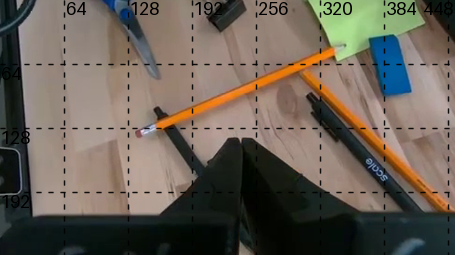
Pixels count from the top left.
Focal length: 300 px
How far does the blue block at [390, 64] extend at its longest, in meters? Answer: 0.05
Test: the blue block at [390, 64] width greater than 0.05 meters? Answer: no
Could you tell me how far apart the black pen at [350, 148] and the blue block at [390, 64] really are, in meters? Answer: 0.07
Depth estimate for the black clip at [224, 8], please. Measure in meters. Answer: 0.28
